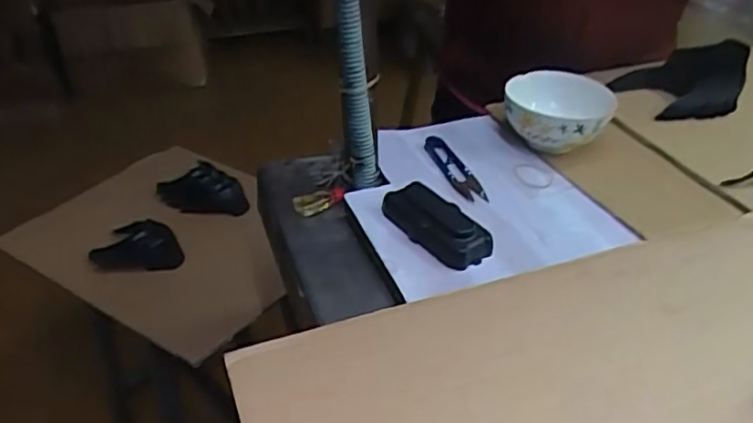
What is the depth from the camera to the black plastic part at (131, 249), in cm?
99.5
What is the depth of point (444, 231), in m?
0.56
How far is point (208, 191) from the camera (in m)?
1.08
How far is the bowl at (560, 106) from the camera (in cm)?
69.4
